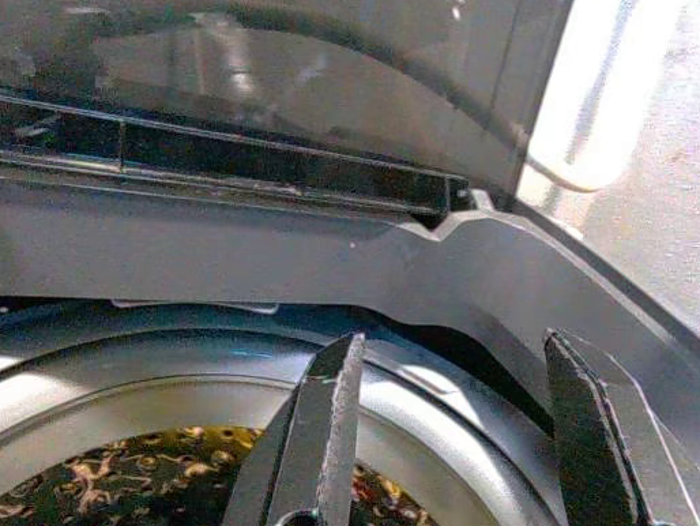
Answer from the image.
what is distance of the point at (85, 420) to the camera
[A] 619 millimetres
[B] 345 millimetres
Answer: B
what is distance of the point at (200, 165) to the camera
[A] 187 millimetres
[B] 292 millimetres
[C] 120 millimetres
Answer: B
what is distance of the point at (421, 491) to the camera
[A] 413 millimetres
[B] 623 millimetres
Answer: A
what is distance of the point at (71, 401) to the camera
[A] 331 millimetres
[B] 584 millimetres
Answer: A
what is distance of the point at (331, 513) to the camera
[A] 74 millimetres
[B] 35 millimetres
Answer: A
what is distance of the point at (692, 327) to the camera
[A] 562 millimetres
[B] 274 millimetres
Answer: B
